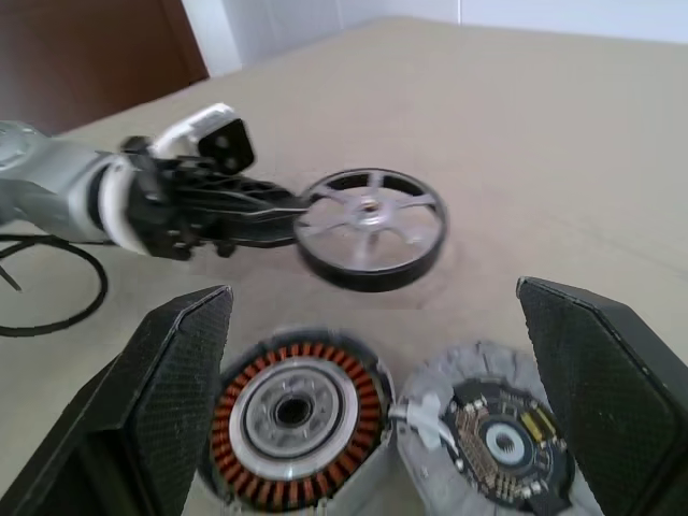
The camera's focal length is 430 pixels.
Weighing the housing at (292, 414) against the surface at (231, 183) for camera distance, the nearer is the housing at (292, 414).
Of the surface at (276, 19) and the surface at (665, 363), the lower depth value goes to the surface at (665, 363).
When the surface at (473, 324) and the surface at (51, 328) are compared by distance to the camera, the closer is the surface at (473, 324).
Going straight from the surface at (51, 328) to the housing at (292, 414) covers 8 inches.
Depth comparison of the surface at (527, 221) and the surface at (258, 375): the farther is the surface at (527, 221).
